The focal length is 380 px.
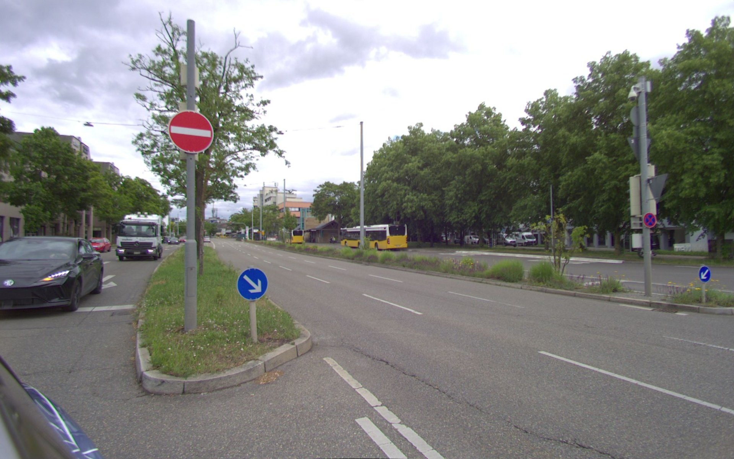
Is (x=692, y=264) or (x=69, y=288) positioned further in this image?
(x=692, y=264)

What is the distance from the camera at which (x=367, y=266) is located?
2540 cm

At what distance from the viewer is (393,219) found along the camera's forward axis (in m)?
46.9

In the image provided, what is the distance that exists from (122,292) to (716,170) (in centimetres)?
2858

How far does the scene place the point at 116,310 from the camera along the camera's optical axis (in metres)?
8.44

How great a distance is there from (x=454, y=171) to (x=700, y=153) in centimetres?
2268

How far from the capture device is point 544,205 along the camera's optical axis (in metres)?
33.9

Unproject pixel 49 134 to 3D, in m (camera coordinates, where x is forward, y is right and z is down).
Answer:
(37.36, -30.56, -8.94)

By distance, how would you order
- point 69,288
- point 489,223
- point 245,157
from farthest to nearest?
point 489,223 > point 245,157 > point 69,288

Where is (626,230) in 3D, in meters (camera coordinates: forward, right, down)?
(29.88, 20.74, 0.18)

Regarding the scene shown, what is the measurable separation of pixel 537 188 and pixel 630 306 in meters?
28.6

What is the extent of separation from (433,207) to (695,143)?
81.1 feet

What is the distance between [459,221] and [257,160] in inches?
1304

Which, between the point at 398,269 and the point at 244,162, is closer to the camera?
the point at 244,162

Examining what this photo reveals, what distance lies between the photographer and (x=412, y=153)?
49017 millimetres

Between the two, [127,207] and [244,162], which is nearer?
[244,162]

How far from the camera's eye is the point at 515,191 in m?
38.9

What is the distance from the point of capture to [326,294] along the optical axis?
1146cm

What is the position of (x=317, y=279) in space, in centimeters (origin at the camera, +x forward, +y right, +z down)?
(1624, -187, 210)

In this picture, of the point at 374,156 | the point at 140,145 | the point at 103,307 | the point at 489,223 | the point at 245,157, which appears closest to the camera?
the point at 103,307

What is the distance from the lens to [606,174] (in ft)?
88.4

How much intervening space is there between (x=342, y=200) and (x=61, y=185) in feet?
143

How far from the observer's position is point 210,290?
32.3ft
